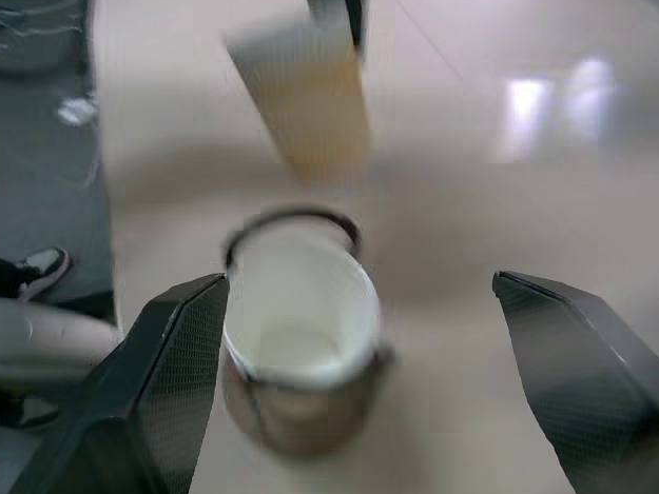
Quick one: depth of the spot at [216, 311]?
9.5 cm
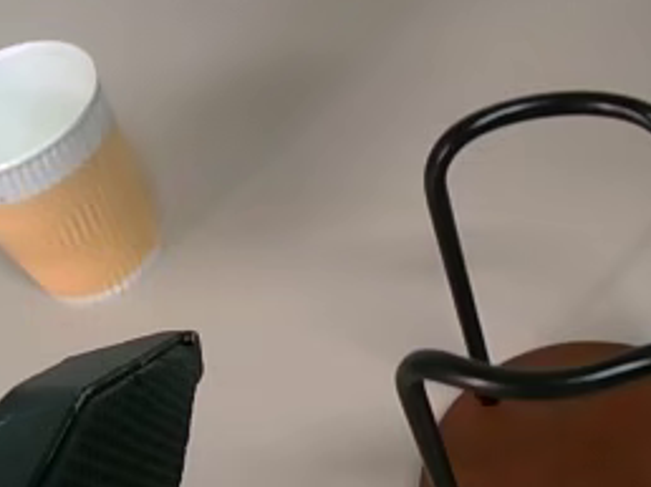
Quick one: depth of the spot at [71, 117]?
38.7 cm
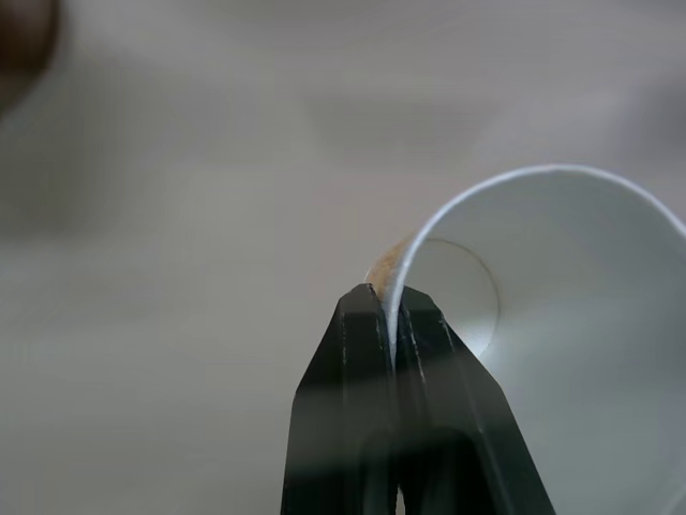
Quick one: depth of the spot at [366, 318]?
7.3 cm
